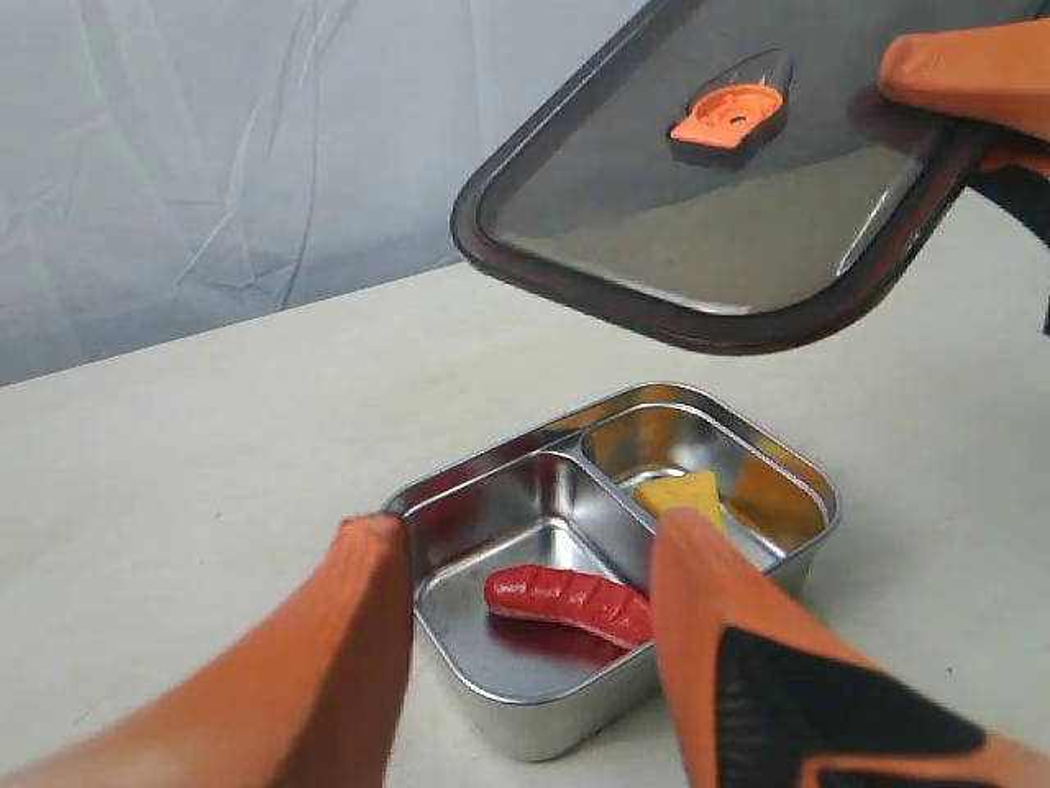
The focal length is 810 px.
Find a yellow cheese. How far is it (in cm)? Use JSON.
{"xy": [694, 491], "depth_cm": 46.1}
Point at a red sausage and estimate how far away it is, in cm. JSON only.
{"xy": [534, 591], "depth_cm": 41.9}
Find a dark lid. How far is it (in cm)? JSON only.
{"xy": [719, 192], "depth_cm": 19.8}
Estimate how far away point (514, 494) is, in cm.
47.7
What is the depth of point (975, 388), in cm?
59.3
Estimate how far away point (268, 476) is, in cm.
54.1
